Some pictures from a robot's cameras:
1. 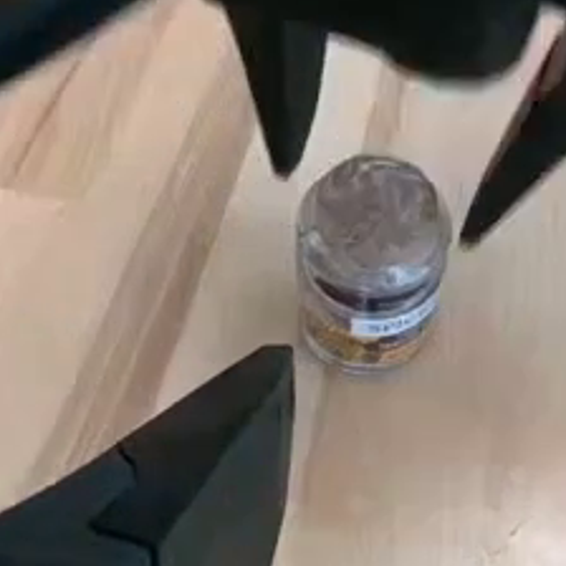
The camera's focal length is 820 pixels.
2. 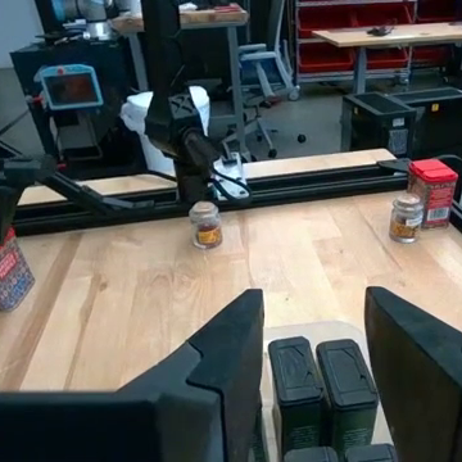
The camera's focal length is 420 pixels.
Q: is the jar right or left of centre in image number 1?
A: right
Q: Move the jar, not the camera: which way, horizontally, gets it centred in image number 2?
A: left
